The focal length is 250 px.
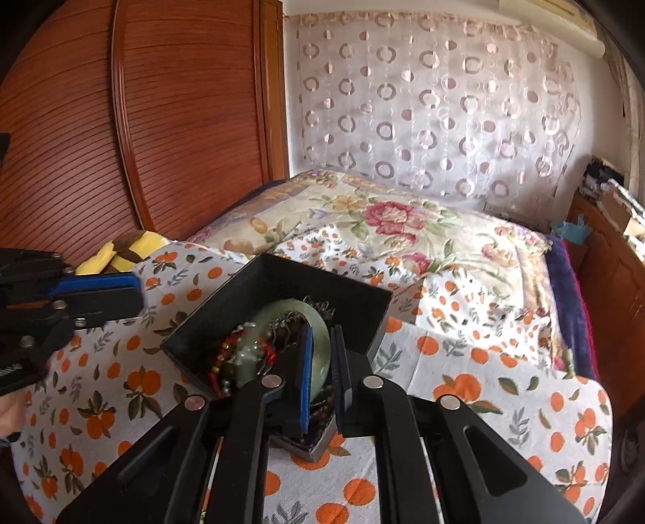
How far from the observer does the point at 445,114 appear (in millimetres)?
1345

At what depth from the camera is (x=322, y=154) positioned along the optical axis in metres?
2.014

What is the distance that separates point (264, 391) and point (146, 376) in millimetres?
194

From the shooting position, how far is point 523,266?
2.320 ft

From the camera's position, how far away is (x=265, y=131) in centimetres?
109.7

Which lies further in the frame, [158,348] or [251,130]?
[251,130]

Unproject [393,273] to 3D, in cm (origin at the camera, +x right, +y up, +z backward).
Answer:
(20.3, -0.3, -67.8)

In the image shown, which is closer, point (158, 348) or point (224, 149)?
point (158, 348)

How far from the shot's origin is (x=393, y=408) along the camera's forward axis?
0.215 feet

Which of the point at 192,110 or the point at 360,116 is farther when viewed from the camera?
the point at 360,116

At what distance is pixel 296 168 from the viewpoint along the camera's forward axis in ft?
7.203

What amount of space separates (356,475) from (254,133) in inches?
51.13

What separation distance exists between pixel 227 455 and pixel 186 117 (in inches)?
40.91

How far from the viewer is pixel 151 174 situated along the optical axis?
2.222 feet

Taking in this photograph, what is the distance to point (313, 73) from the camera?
157.5cm

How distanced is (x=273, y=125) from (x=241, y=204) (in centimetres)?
122.2

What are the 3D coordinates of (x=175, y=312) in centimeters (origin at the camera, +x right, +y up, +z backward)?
(-16.5, -4.6, -24.5)

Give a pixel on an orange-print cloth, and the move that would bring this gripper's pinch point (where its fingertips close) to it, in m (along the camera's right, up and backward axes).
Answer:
[504, 403], offset (0.154, -0.075, -0.016)
